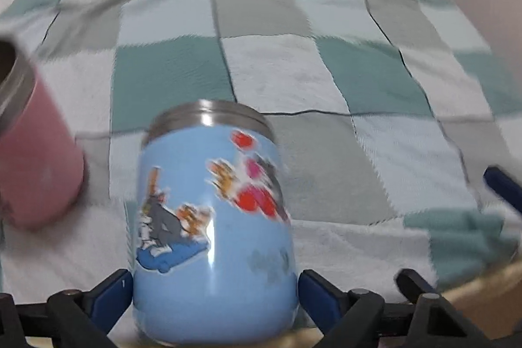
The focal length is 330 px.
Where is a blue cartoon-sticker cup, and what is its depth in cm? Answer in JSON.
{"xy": [215, 229], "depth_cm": 12.4}
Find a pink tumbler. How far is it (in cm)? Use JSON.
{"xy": [14, 155], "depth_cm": 13.5}
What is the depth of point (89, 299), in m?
0.106
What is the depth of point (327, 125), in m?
0.251
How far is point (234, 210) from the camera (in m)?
0.129
